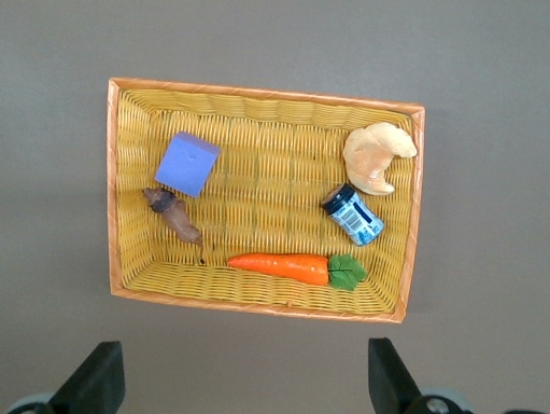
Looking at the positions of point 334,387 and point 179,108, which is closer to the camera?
point 179,108

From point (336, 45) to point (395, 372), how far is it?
50.4 cm

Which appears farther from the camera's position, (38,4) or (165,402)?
(165,402)

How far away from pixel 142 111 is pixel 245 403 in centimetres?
45.2

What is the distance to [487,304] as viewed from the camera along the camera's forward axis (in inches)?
23.80

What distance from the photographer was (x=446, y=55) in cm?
54.8

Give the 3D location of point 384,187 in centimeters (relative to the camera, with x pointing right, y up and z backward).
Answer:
(14.2, 2.6, -54.0)

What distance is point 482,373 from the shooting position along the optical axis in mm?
622

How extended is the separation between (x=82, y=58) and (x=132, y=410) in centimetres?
52.3

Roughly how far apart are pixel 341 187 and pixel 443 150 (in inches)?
6.03

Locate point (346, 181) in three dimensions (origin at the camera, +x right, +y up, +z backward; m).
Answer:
(0.098, 0.035, -0.575)

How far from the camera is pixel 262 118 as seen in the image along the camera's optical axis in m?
0.554

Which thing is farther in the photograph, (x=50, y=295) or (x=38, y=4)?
(x=50, y=295)

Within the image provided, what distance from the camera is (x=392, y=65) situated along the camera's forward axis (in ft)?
1.813

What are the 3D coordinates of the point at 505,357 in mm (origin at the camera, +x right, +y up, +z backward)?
(340, -222, -617)

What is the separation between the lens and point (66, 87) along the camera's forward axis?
569mm

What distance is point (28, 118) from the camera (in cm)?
57.7

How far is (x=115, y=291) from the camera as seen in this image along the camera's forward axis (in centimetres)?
54.4

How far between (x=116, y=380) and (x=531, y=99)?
0.609 m

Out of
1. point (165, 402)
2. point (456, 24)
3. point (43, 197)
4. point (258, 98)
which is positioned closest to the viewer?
point (258, 98)

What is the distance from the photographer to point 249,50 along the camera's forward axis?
55.4 centimetres

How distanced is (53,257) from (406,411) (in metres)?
0.615

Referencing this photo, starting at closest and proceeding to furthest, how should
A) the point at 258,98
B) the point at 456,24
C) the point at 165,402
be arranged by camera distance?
the point at 258,98 → the point at 456,24 → the point at 165,402
